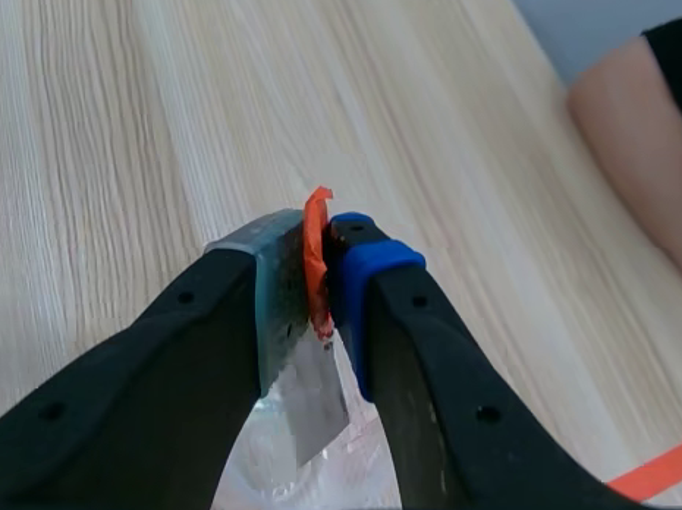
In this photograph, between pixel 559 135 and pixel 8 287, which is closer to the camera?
pixel 8 287

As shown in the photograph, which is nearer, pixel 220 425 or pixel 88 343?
pixel 220 425

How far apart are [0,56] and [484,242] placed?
0.367m

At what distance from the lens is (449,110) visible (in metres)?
0.498

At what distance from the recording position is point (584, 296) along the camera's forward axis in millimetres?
446

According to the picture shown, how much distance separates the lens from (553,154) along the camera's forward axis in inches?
20.14

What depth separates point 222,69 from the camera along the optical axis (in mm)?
443

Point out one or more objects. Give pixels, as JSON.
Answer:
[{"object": "strip", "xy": [314, 400]}, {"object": "clear beaker", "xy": [289, 478]}]

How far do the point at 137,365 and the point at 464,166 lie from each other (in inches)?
16.83

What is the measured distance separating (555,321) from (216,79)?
1.035 feet

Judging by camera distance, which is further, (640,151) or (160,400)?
(640,151)

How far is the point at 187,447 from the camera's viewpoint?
8.5 cm

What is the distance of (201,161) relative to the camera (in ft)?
1.316

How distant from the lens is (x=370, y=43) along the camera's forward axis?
1.662 feet

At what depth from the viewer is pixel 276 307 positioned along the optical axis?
4.42 inches

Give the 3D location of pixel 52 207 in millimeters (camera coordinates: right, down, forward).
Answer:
(-175, -29, 356)

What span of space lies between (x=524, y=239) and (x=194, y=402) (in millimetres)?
407

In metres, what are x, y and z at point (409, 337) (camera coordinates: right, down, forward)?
(0.010, 0.011, 0.080)
